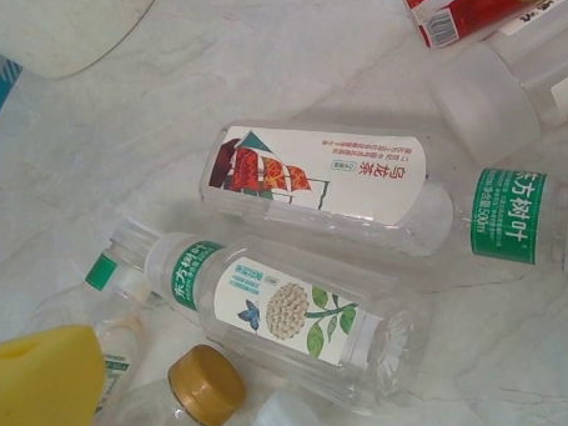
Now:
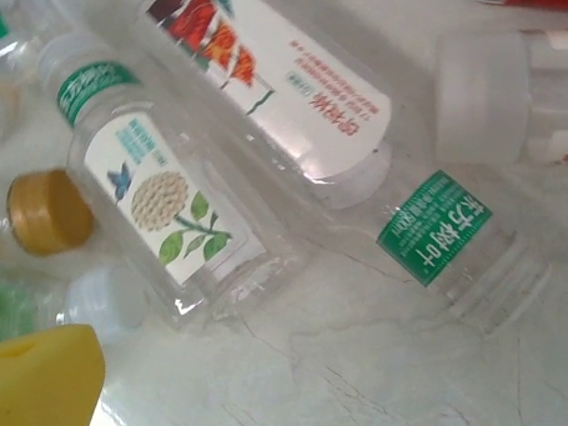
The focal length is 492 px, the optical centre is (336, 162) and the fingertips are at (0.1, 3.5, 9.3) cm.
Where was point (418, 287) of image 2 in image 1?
[532, 273]
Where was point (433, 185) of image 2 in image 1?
[487, 178]
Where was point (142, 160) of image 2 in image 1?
[259, 289]
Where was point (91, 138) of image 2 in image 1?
[213, 297]
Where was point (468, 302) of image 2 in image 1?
out of view
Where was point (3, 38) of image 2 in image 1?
[114, 271]
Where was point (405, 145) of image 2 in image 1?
[446, 162]
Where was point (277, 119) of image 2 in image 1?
[342, 199]
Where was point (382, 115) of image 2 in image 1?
[416, 150]
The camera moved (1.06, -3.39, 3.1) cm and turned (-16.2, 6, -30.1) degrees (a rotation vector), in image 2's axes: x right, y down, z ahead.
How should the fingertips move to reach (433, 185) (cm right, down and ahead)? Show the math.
Same point in image 1: (487, 178)
Lens distortion: small
With the camera's turn undone = (487, 178) rotated by (16.2, -6, 30.1) degrees = (443, 105)
Parallax in y = 105 - 185 = -80 px
Pixels from centre = 105 - 162 = -57 px
Depth = (focal length * move down - pixels from centre * move ahead) / parallax = (492 * (-3.39) - (-57) * 3.1) / (-80) = (-1667.88 - (-176.7)) / (-80) = -1491.18 / (-80) = 18.6 cm
Right of the camera = (x - centre x) * depth / focal length = (433 - 336) * 18.6 / 492 = 3.7 cm
Down from the camera = (y - centre y) * depth / focal length = (185 - 162) * 18.6 / 492 = 0.9 cm
From the fingertips = (right, down, depth) - fingertips = (3.7, 0.9, 18.6) - (0.1, 3.5, 9.3) = (3.6, -2.6, 9.3) cm
Between the fingers? no
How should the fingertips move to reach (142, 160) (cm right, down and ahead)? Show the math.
Same point in image 1: (259, 289)
Lens distortion: small
With the camera's turn undone = (259, 289) rotated by (16.2, -6, 30.1) degrees = (191, 86)
Parallax in y = 86 - 160 = -74 px
Pixels from centre = 86 - 162 = -76 px
Depth = (focal length * move down - pixels from centre * move ahead) / parallax = (492 * (-3.39) - (-76) * 3.1) / (-74) = (-1667.88 - (-235.6)) / (-74) = -1432.28 / (-74) = 19.4 cm
Right of the camera = (x - centre x) * depth / focal length = (142 - 336) * 19.4 / 492 = -7.6 cm
Down from the camera = (y - centre y) * depth / focal length = (160 - 162) * 19.4 / 492 = -0.1 cm
From the fingertips = (right, down, depth) - fingertips = (-7.6, -0.1, 19.4) - (0.1, 3.5, 9.3) = (-7.7, -3.6, 10.1) cm
Between the fingers? no
